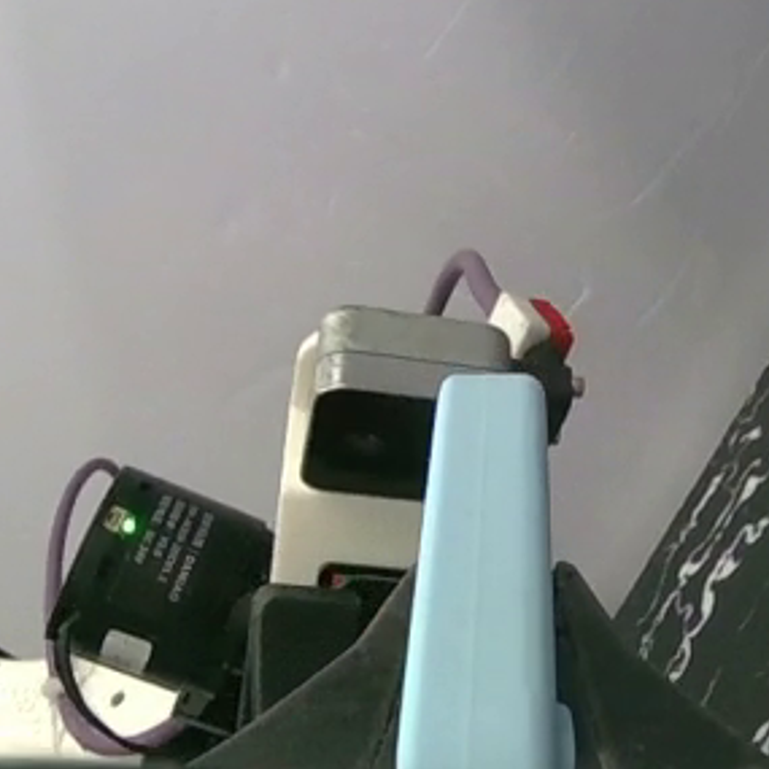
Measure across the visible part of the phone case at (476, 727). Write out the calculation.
True size ≈ 1.4 cm
Edge pixels: (397, 727), (567, 727)
Size in pixels = 567 − 397 = 170 px
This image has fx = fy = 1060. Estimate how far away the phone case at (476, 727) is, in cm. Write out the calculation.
Distance from the camera = focal length × true size ÷ size in pixels = 1060 × 1.4 ÷ 170 = 8.7 cm
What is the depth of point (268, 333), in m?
0.78
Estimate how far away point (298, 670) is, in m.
0.21
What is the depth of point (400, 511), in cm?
24.5
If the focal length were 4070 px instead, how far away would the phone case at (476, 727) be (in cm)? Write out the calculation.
Distance from the camera = focal length × true size ÷ size in pixels = 4070 × 1.4 ÷ 170 = 33.5 cm
